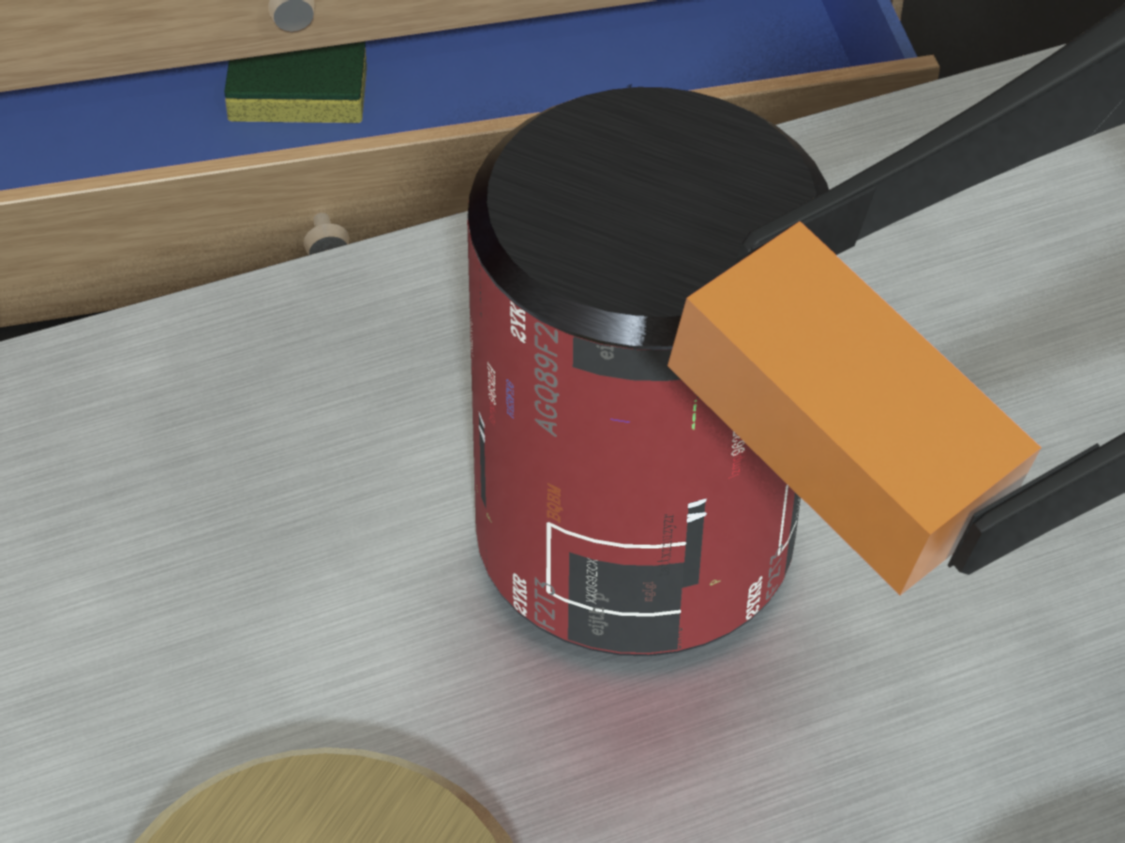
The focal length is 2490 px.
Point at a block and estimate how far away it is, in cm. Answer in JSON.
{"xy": [848, 405], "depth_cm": 38.5}
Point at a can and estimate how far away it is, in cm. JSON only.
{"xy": [590, 385], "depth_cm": 48.8}
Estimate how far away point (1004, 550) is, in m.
0.39
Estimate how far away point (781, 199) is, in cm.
49.8
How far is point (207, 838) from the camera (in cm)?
48.7
